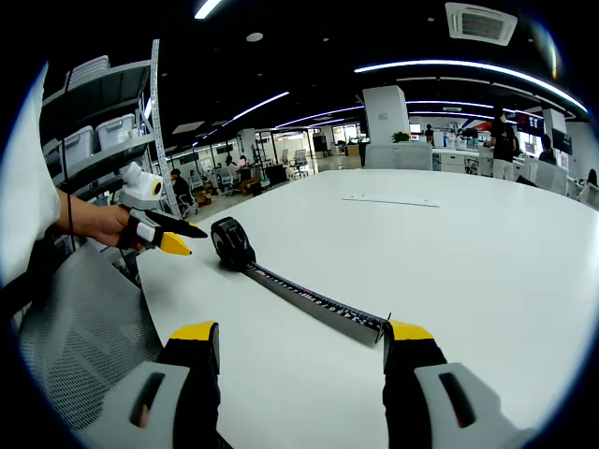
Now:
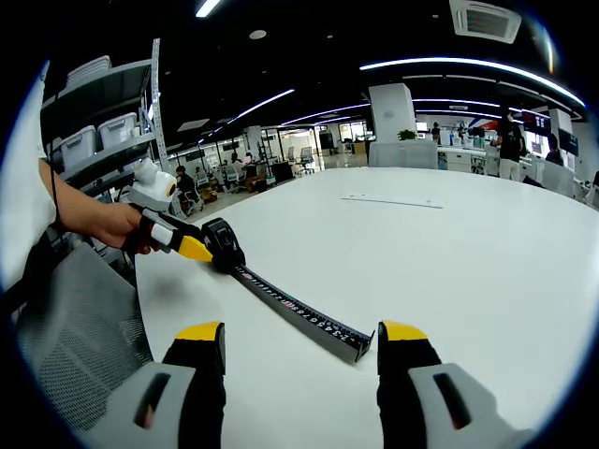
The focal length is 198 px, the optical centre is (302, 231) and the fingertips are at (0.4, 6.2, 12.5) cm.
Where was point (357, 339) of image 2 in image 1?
[375, 323]
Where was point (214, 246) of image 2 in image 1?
[226, 244]
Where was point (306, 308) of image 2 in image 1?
[323, 298]
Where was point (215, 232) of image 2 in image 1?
[227, 230]
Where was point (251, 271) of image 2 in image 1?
[263, 268]
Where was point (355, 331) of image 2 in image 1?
[372, 316]
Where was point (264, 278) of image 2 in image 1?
[276, 273]
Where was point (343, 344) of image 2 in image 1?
[363, 328]
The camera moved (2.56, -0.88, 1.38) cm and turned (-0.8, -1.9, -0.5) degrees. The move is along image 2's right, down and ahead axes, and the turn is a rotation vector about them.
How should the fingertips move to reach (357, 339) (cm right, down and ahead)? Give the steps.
Same point in image 1: (375, 323)
Lens distortion: too large to triangulate
Depth by eye ≈ 14.8 cm
Right of the camera ≈ 4.7 cm
Down from the camera ≈ 9.3 cm
Offset = (right, down, depth) - fingertips = (4.7, 9.3, 14.8) - (0.4, 6.2, 12.5) = (4.3, 3.1, 2.3) cm
Between the fingers? no
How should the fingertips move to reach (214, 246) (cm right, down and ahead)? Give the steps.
Same point in image 1: (226, 244)
Lens distortion: too large to triangulate
Depth by eye ≈ 30.3 cm
Right of the camera ≈ -14.5 cm
Down from the camera ≈ 2.5 cm
Offset = (right, down, depth) - fingertips = (-14.5, 2.5, 30.3) - (0.4, 6.2, 12.5) = (-14.9, -3.7, 17.8) cm
Between the fingers? no
